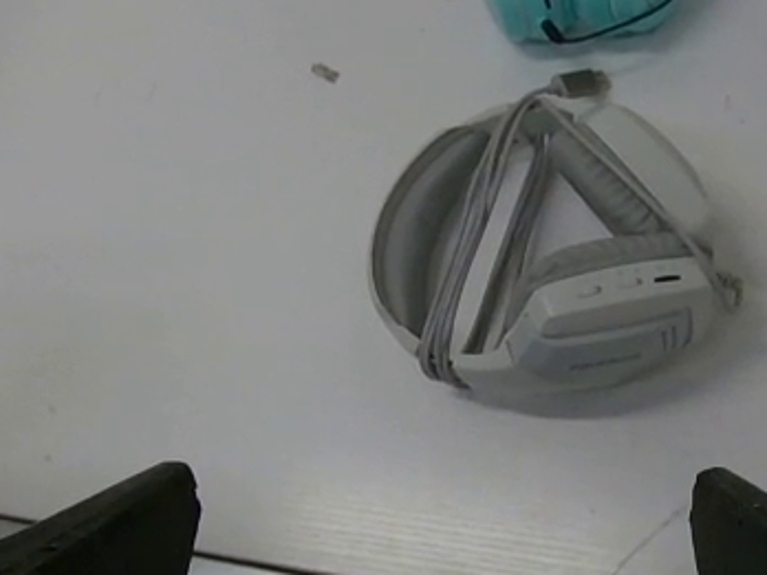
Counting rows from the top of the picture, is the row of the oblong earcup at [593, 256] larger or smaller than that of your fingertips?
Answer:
smaller
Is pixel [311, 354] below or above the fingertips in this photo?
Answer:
above
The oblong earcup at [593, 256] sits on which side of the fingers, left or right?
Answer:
right
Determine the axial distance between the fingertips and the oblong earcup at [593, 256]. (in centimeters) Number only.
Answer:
25.2
